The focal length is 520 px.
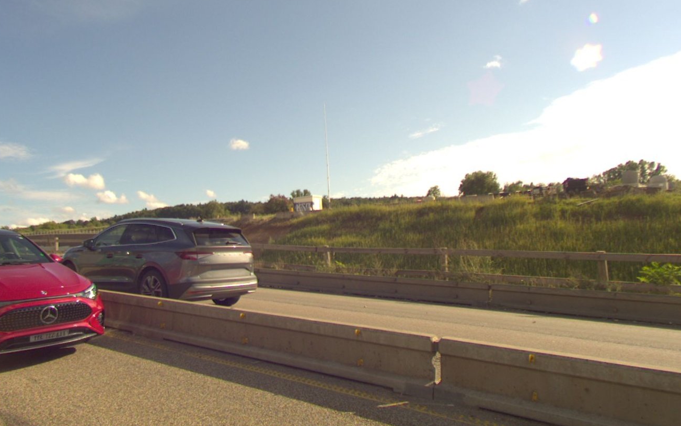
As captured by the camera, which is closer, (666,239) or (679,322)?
(679,322)

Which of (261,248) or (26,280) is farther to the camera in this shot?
(261,248)

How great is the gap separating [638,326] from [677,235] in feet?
111

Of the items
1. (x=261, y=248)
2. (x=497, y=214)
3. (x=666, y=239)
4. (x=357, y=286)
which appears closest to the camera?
(x=261, y=248)

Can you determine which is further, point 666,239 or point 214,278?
point 666,239

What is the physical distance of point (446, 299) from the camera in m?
12.0

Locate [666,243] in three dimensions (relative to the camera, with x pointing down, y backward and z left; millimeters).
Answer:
(2009, -37668, -21497)

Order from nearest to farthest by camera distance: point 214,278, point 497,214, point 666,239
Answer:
point 214,278 < point 666,239 < point 497,214

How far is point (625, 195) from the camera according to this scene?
44.4 m

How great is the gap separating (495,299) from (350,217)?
1968 inches

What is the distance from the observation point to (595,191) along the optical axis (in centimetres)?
4906

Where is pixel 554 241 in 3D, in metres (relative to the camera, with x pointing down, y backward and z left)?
(2.12, -41.75, -15.98)

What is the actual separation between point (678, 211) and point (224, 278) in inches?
1642

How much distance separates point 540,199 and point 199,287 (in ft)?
148

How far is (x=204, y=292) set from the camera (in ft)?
24.7

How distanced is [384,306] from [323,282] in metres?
3.28

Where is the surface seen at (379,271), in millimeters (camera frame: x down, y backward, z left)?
(1503, -13903, -981)

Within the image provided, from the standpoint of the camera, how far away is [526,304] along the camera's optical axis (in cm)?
1119

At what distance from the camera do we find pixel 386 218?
5679 cm

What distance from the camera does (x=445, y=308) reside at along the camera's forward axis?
11.3m

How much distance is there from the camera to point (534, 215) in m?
46.4

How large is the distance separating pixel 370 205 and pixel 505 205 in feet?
52.4

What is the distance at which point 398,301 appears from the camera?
1218cm
